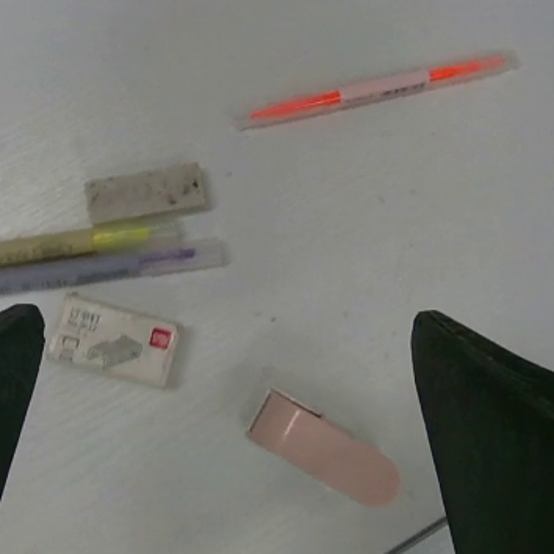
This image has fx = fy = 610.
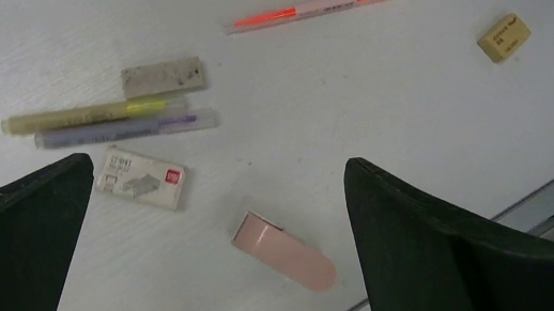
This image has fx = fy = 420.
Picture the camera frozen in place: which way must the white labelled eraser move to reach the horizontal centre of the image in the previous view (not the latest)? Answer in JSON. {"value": "right"}
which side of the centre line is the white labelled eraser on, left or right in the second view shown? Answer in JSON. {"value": "left"}
